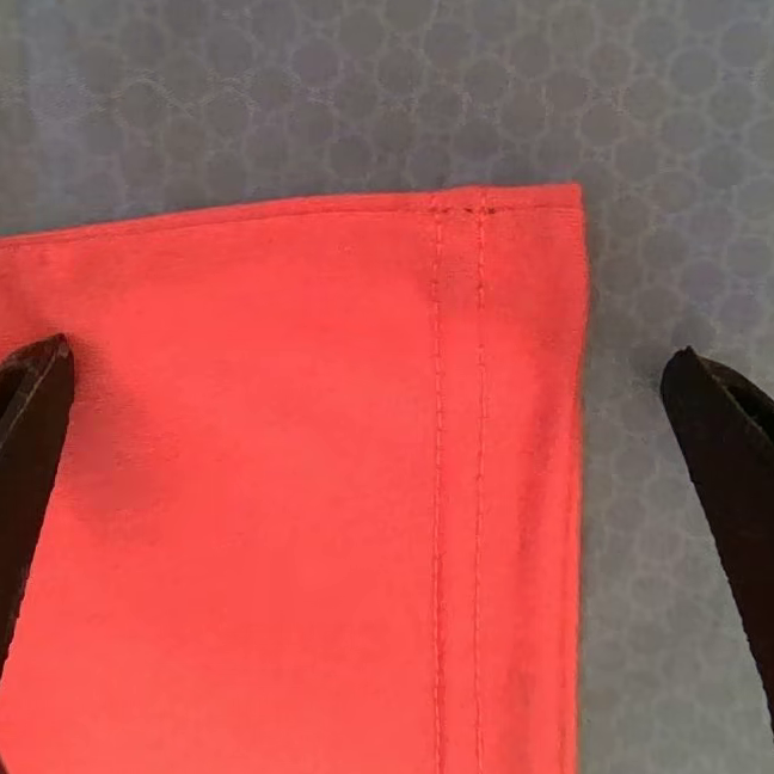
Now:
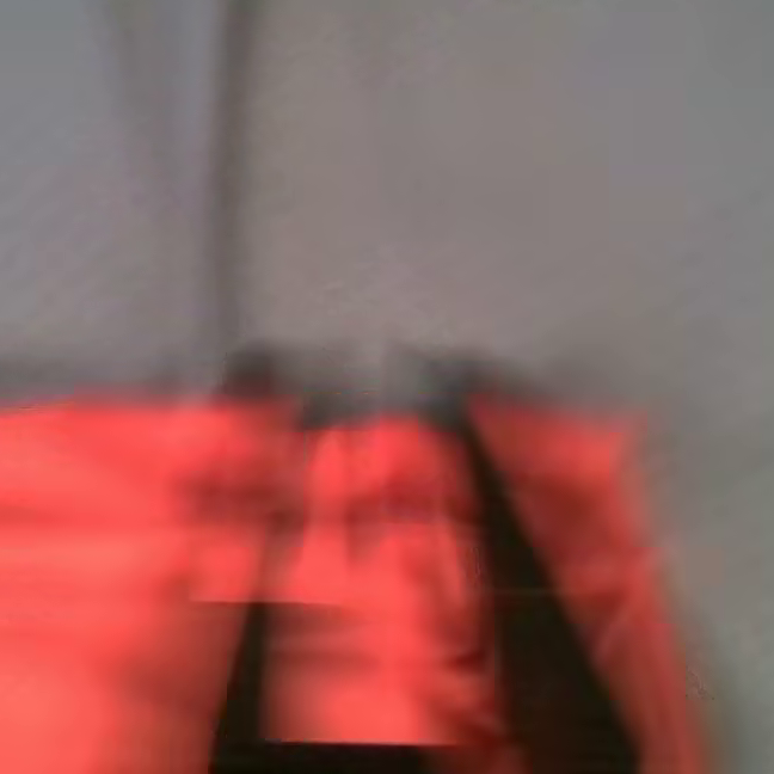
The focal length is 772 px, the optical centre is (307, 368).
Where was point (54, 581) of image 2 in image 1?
out of view
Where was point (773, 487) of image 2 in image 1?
out of view
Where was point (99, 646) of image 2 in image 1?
out of view
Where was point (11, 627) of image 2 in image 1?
out of view
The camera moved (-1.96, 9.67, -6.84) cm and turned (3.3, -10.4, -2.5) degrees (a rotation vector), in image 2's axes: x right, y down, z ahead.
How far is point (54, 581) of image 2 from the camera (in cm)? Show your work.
Same point in image 1: out of view, so can't triangulate
Estimated depth ≈ 17.8 cm
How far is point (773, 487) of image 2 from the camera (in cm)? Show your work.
Same point in image 1: out of view, so can't triangulate
Estimated depth ≈ 19.6 cm
